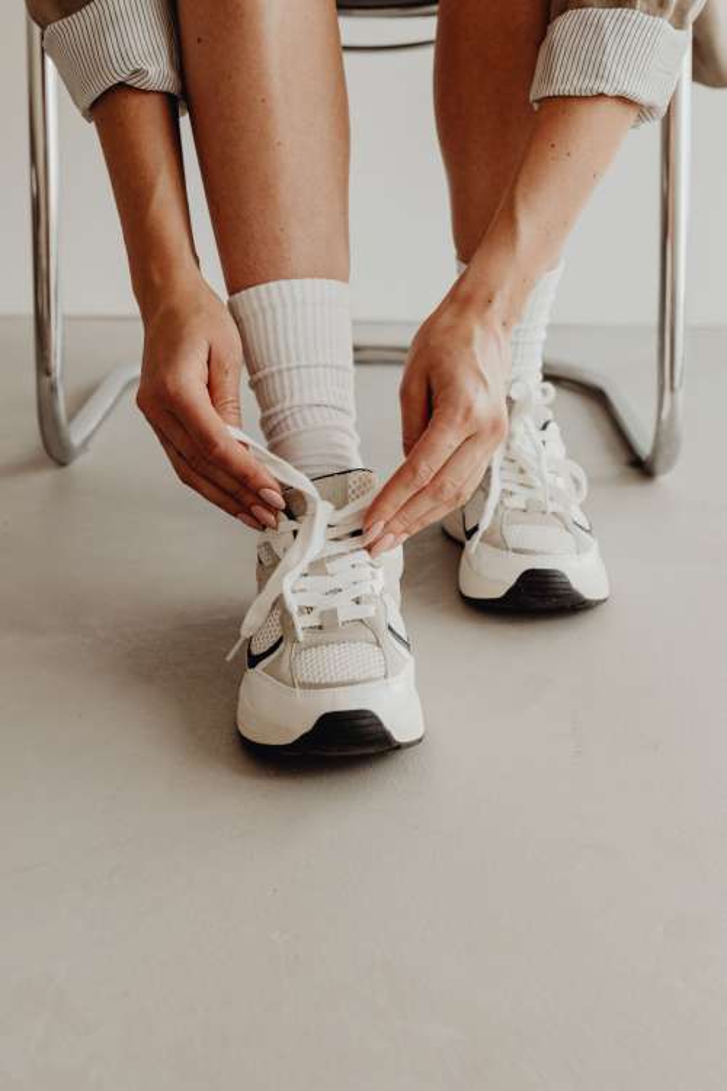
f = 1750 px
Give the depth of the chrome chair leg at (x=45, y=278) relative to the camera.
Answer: 143.1 centimetres.
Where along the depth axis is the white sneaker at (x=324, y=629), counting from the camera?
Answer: 106.1 centimetres.
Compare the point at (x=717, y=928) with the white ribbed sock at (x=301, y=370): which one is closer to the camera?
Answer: The point at (x=717, y=928).
